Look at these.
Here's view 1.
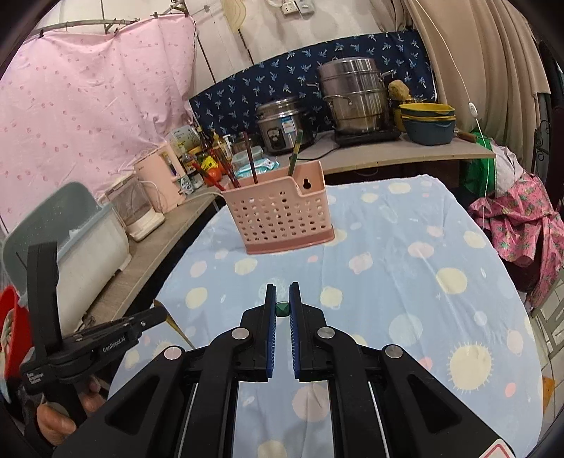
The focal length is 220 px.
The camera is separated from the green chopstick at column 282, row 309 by 119 millimeters.
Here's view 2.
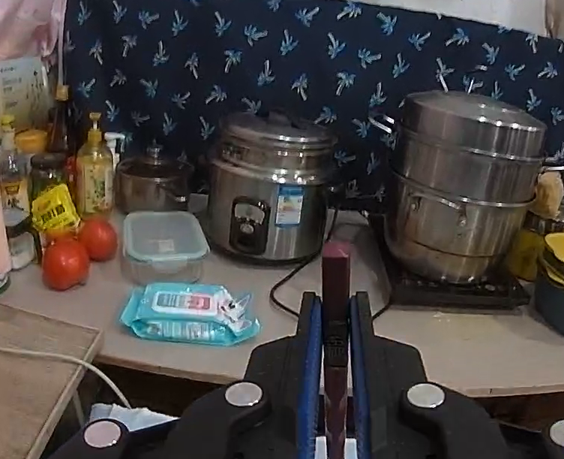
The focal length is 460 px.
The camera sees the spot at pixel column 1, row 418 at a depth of 419 millimeters.
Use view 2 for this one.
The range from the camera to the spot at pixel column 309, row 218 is 872 millimeters.
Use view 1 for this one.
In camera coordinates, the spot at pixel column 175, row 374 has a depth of 53 millimeters.
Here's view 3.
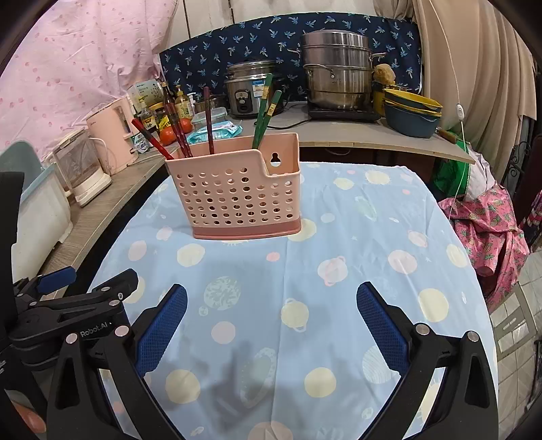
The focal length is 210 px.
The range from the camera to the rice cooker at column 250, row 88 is 705 millimeters.
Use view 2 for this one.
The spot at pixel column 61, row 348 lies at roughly 551 millimeters from the camera.
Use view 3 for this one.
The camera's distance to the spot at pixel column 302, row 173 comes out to 466 millimeters.
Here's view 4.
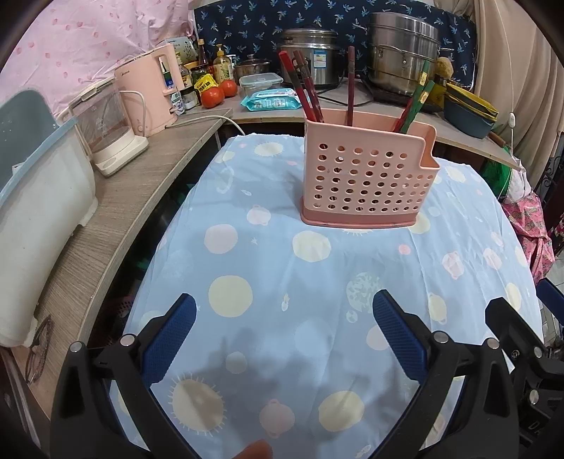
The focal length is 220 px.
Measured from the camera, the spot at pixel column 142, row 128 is 457 millimeters away.
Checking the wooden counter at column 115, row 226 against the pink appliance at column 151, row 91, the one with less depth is the wooden counter.
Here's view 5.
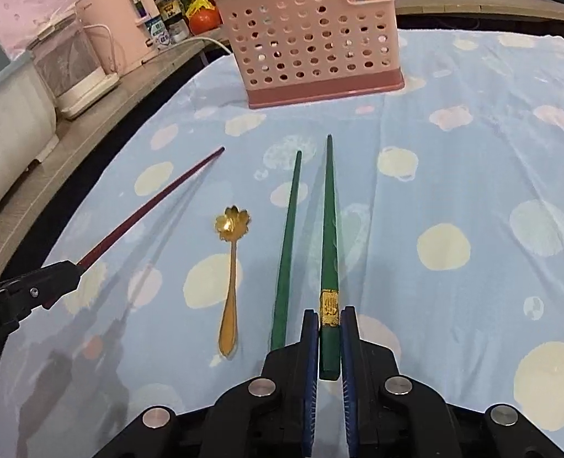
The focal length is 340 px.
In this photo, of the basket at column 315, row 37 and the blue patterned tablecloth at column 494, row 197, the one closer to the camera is the blue patterned tablecloth.
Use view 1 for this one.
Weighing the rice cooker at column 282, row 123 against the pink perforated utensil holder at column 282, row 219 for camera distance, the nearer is the pink perforated utensil holder.
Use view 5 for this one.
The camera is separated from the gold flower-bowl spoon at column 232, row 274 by 234 millimeters.
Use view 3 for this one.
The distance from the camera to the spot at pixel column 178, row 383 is 176 millimeters.
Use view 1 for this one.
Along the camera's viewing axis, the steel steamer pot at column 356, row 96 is 659 millimeters out.
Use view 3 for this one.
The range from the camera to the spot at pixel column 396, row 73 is 675 millimeters.
